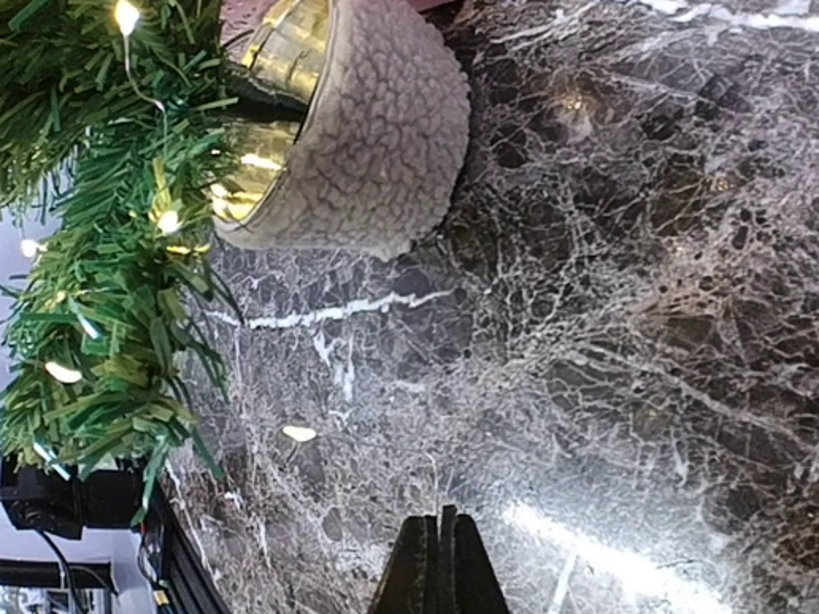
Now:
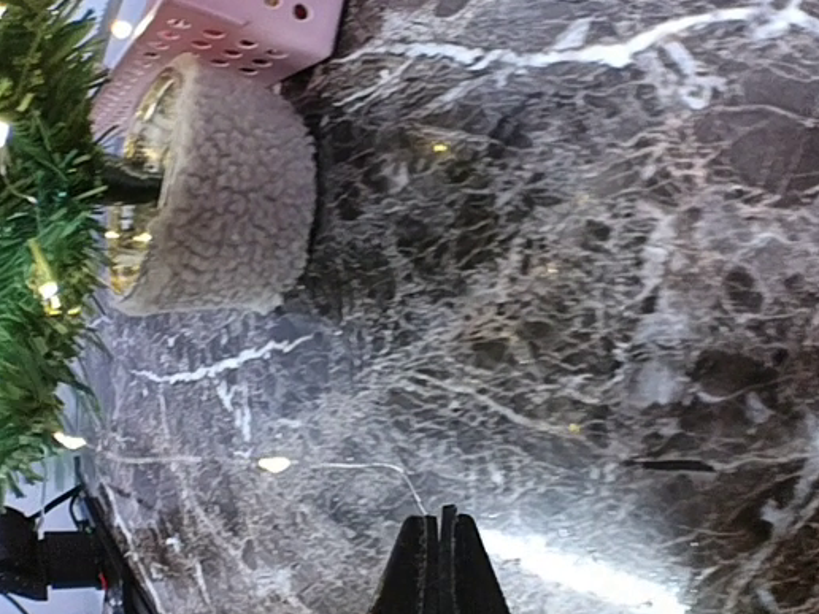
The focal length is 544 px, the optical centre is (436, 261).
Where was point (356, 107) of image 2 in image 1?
[521, 46]
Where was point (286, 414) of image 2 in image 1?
[405, 376]
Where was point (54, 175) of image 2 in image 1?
[176, 78]
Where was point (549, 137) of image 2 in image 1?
[771, 104]
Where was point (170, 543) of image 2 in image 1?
[230, 497]
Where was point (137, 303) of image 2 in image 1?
[252, 235]
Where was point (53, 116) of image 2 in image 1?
[185, 9]
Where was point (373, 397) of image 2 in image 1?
[529, 367]
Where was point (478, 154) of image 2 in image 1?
[684, 112]
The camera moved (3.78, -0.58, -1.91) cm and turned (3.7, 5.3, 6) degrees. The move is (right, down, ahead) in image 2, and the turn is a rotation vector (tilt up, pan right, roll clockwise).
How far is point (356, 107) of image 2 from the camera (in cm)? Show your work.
Match in image 1: (521, 46)
Lens distortion: too large to triangulate
Estimated depth ≈ 21.0 cm
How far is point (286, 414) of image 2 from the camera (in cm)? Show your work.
Match in image 1: (405, 376)
Lens distortion: too large to triangulate
Estimated depth ≈ 21.4 cm
